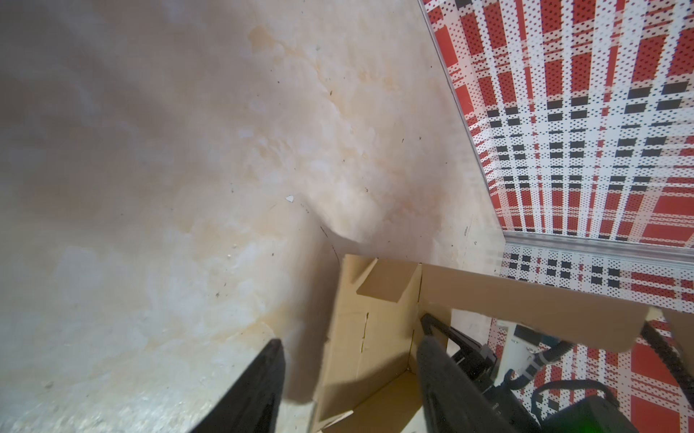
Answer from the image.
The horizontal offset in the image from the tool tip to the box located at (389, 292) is 1.5 inches to the right.
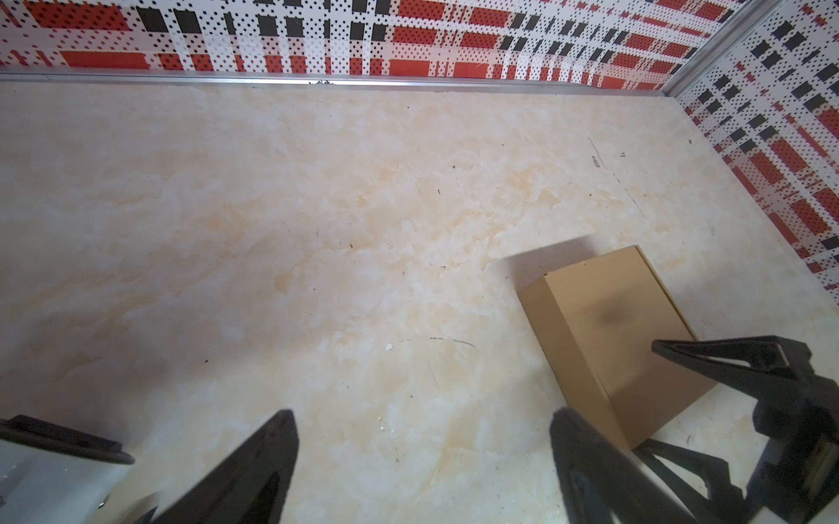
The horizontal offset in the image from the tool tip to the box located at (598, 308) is 6.9 inches to the right.
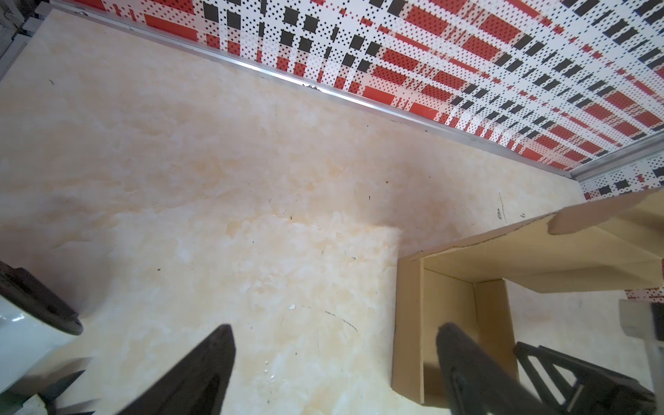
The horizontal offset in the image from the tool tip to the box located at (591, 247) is 9.0 inches to the right.
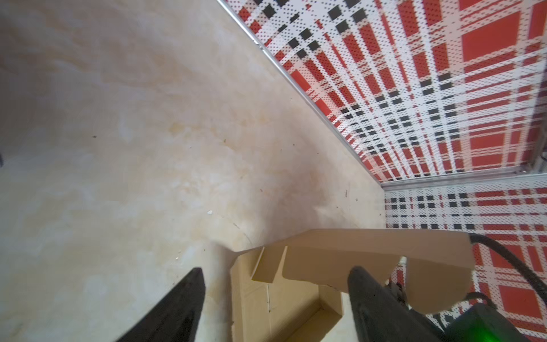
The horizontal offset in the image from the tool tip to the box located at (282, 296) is 0.4 inches to the right.
